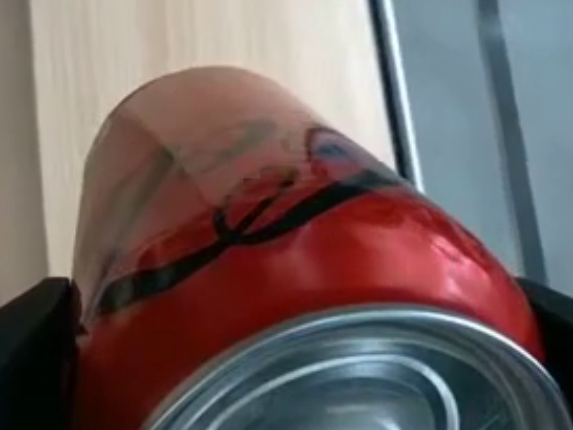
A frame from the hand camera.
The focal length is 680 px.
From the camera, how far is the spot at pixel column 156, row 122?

I'd say 125 millimetres.

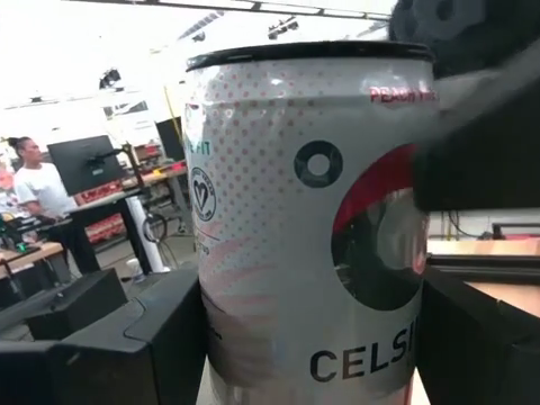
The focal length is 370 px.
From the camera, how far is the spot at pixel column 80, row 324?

I'd say 2069 millimetres.

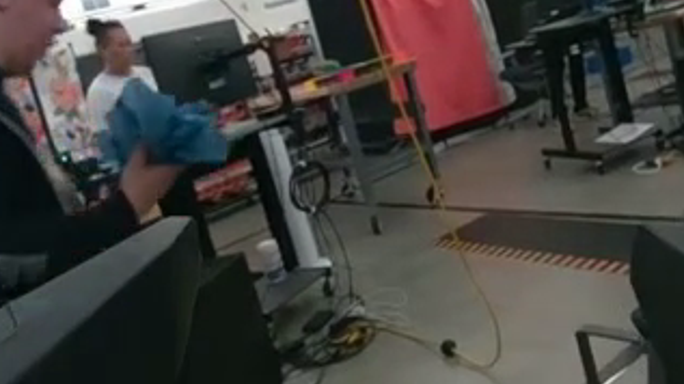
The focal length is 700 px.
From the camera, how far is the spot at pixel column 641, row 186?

I'd say 3969 millimetres.

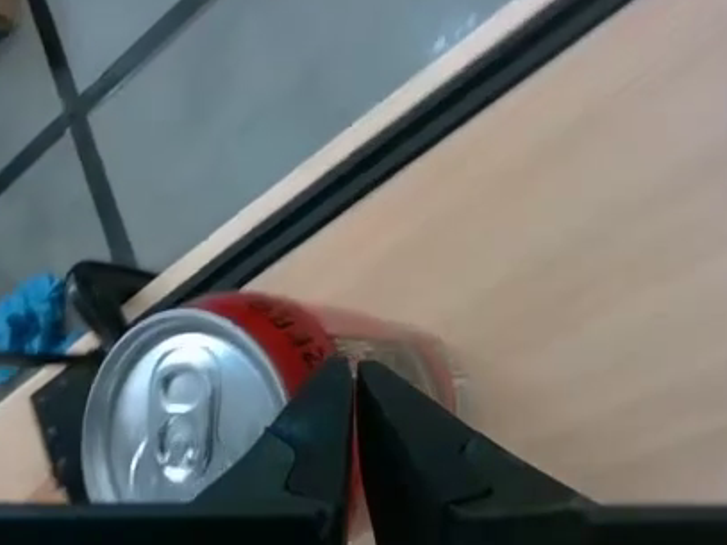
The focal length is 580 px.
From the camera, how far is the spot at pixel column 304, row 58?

I'd say 1312 millimetres.

